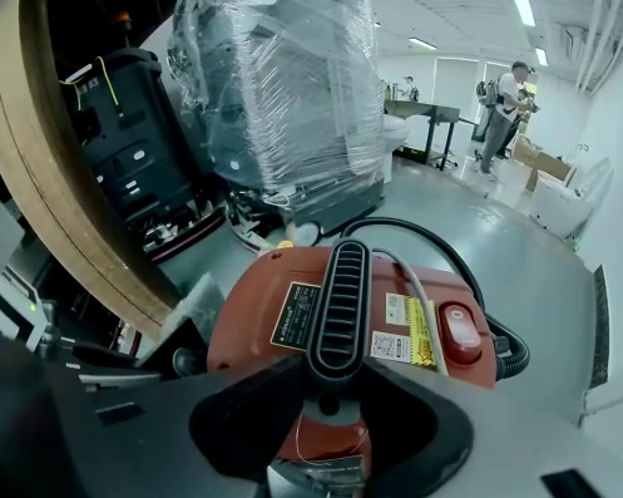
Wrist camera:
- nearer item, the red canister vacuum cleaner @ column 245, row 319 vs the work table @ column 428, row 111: the red canister vacuum cleaner
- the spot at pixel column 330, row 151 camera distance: 63.2 centimetres
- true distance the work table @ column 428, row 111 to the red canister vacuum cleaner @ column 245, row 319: 211.1 centimetres
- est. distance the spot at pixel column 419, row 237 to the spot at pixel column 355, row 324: 86.8 centimetres
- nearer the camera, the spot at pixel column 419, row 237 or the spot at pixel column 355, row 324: the spot at pixel column 355, row 324
